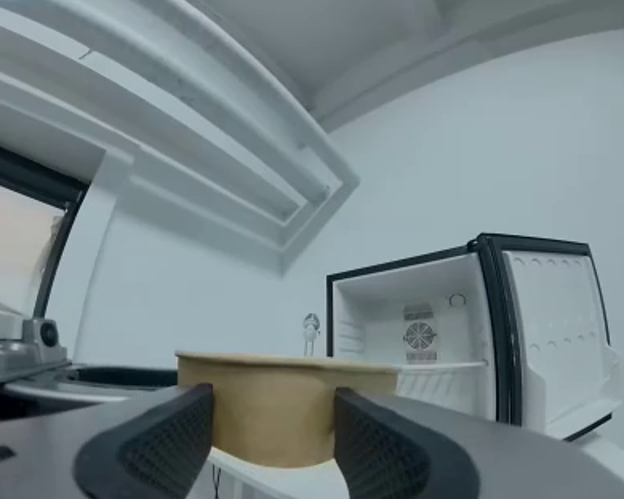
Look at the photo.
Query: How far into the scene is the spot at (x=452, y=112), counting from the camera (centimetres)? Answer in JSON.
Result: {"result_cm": 109.5}
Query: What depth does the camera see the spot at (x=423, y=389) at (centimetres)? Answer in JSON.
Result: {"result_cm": 62.5}
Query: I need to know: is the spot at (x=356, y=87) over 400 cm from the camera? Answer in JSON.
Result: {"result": false}
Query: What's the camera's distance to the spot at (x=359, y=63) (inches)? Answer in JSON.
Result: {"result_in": 69.9}
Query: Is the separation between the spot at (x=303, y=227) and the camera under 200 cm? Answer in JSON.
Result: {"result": true}
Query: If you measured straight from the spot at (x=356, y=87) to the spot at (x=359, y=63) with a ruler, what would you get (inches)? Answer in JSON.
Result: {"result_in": 13.4}
